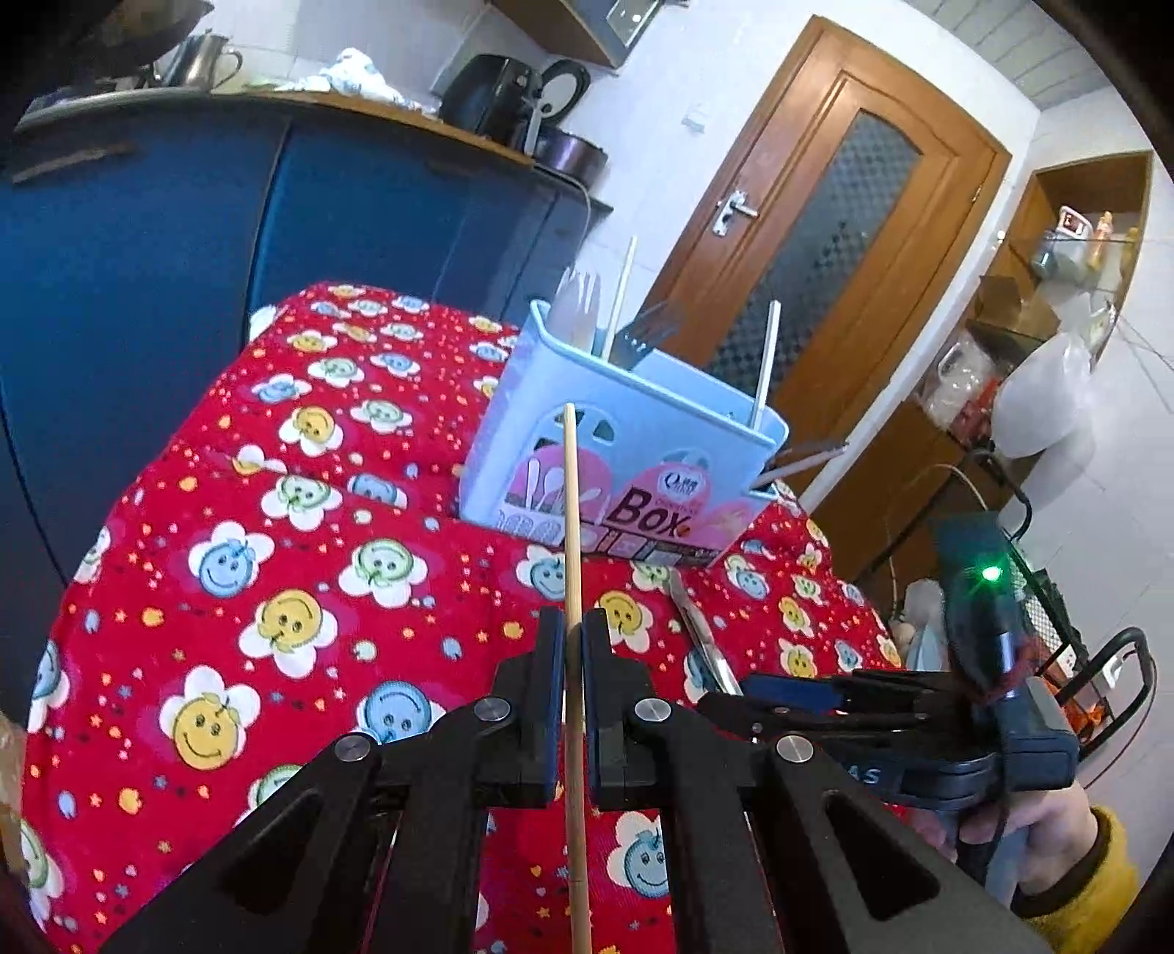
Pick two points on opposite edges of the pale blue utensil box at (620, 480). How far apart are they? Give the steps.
Real size ≈ 12.6 cm
Edges: (595, 553), (665, 354)
Apparent size = √((665 - 595)² + (553 - 354)²) = 211 px
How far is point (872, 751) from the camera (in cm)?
10.7
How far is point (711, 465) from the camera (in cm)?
24.0
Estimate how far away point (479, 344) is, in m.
0.42
